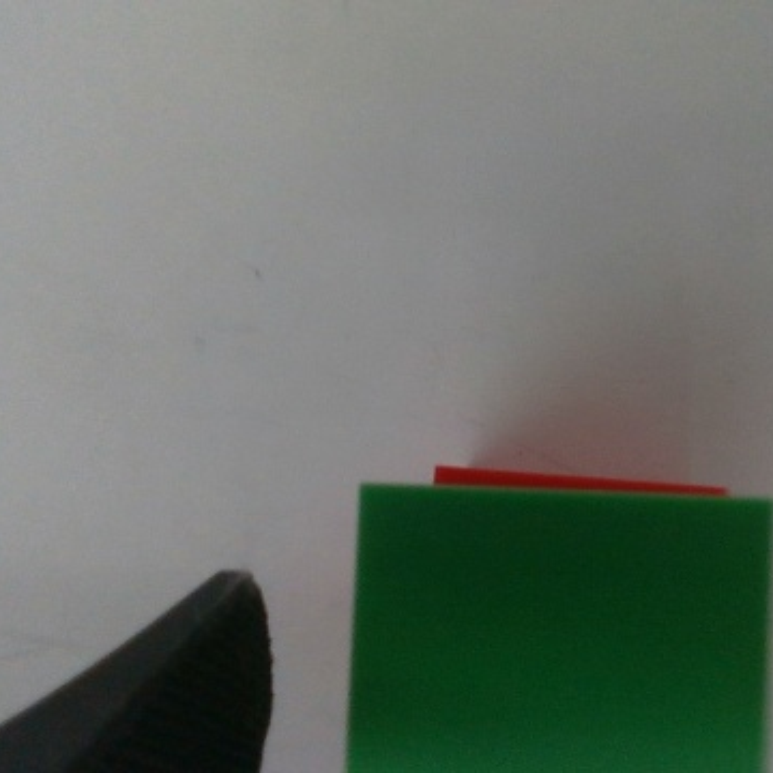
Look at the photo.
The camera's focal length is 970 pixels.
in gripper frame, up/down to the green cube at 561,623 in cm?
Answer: up by 0.4 cm
